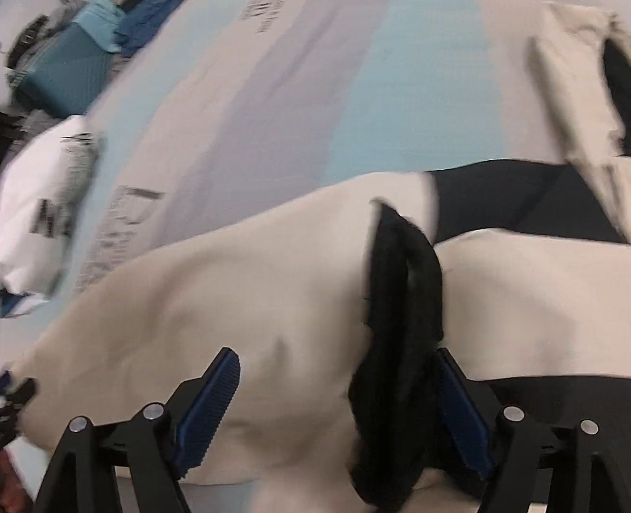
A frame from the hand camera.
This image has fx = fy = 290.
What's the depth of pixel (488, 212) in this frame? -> 163 millimeters
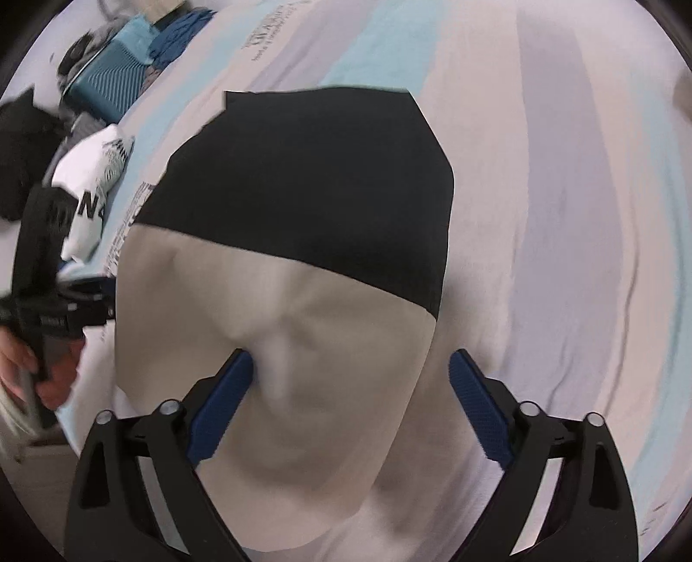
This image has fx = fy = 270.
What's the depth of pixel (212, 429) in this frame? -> 70 millimeters
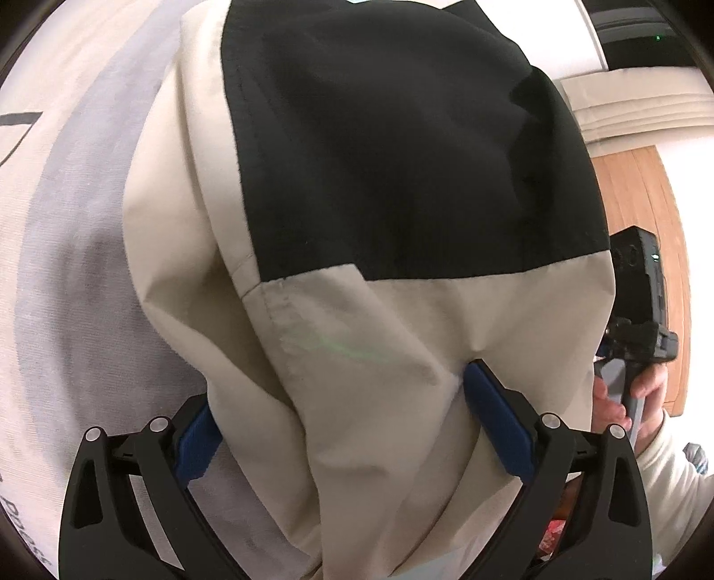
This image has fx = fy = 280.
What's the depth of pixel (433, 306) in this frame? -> 92 millimeters
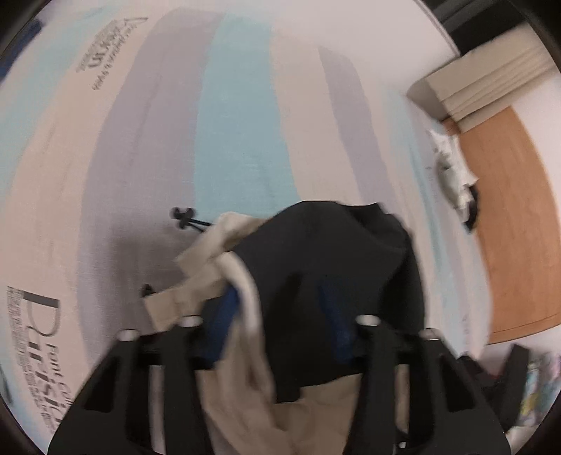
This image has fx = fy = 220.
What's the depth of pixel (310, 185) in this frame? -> 330 millimeters
